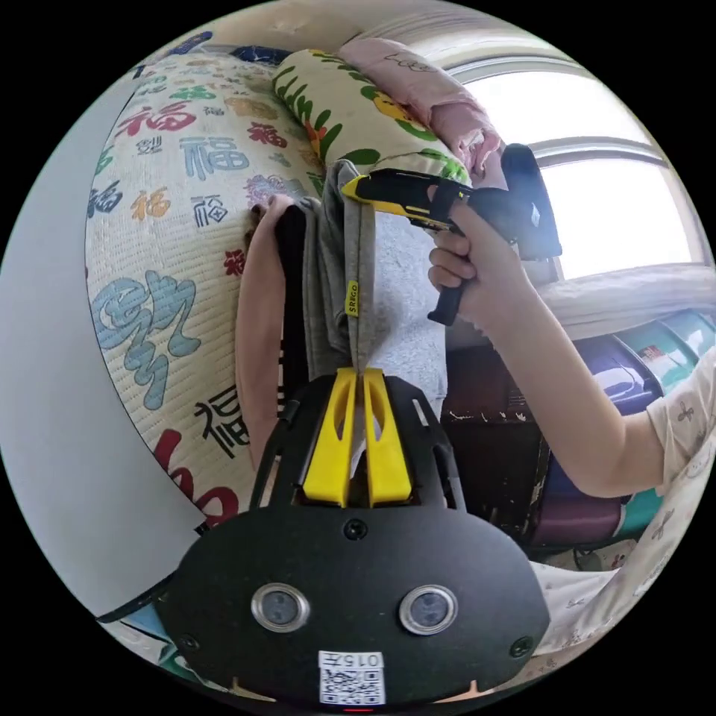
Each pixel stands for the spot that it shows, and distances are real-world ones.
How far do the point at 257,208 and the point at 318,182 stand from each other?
1.068 feet

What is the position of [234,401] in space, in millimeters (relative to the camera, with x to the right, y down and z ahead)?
(-213, 61, 315)

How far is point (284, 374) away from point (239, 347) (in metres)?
0.090

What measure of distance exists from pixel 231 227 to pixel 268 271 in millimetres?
174

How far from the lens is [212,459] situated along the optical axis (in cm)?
27.3

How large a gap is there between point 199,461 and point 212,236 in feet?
1.369

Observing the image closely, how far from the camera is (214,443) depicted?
0.922ft

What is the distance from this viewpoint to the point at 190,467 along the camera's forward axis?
0.789 ft

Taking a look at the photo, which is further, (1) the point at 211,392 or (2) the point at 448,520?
(1) the point at 211,392

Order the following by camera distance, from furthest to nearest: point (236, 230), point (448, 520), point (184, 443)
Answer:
1. point (236, 230)
2. point (184, 443)
3. point (448, 520)

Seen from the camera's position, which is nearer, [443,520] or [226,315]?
[443,520]

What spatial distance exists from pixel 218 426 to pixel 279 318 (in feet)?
0.682

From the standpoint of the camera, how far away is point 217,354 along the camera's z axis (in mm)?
309

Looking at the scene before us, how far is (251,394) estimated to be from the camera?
12.54 inches

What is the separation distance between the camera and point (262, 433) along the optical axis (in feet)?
1.055

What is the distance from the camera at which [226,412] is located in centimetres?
30.4

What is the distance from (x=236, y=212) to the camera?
34.4cm

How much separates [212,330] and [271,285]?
0.129m

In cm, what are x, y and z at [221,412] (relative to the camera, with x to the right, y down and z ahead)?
(-23.2, 7.8, 29.8)

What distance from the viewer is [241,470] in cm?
30.3

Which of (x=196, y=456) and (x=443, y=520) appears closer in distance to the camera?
(x=443, y=520)

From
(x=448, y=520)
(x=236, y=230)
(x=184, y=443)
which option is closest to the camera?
(x=448, y=520)

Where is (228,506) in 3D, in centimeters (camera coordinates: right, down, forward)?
(-22.7, 24.4, 26.8)
